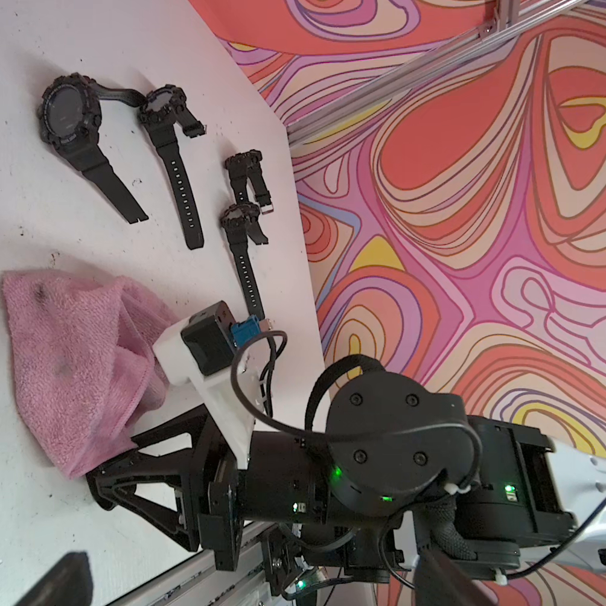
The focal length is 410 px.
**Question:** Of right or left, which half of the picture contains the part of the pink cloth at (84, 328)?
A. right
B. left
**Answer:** B.

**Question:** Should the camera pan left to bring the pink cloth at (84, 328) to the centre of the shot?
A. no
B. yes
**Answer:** B.

